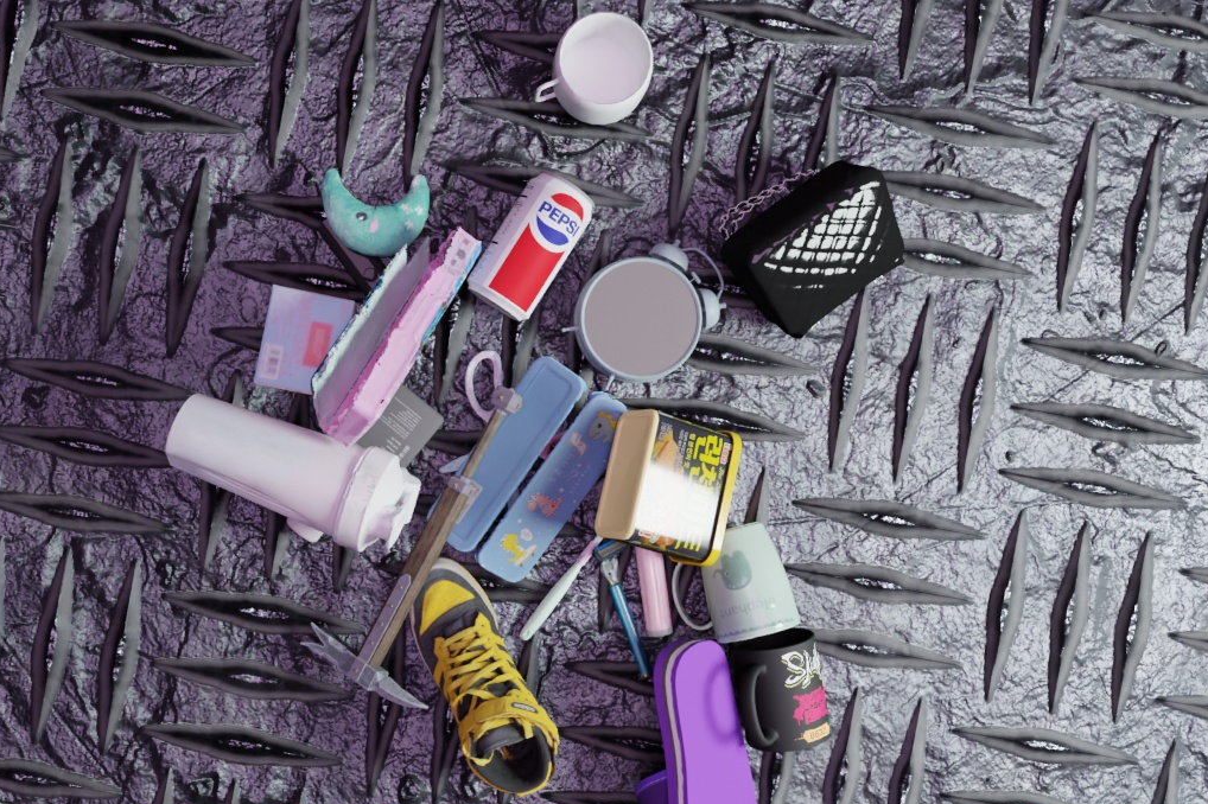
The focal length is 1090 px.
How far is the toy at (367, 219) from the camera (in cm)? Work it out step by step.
Edge pixels: (323, 211), (429, 211)
Real span parallel to the image plane ≈ 10.2 cm
Apparent span = 429 - 323 = 106 px
Distance from the camera = focal length · real span / apparent span = 1090 · 10.2 / 106 = 104.9 cm
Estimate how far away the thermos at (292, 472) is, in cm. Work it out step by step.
Edge pixels: (166, 440), (413, 515)
Real span parallel to the image plane ≈ 23.4 cm
Apparent span = √((413 - 166)² + (515 - 440)²) = 258 px
Distance from the camera = focal length · real span / apparent span = 1090 · 23.4 / 258 = 98.9 cm
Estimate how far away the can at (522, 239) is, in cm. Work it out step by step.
Edge pixels: (571, 181), (492, 305)
Real span parallel to the image plane ≈ 14.1 cm
Apparent span = √((571 - 492)² + (305 - 181)²) = 147 px
Distance from the camera = focal length · real span / apparent span = 1090 · 14.1 / 147 = 104.6 cm
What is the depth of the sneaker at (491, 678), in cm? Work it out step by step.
Edge pixels: (426, 579), (538, 792)
Real span parallel to the image plane ≈ 22.6 cm
Apparent span = √((538 - 426)² + (792 - 579)²) = 241 px
Distance from the camera = focal length · real span / apparent span = 1090 · 22.6 / 241 = 102.2 cm
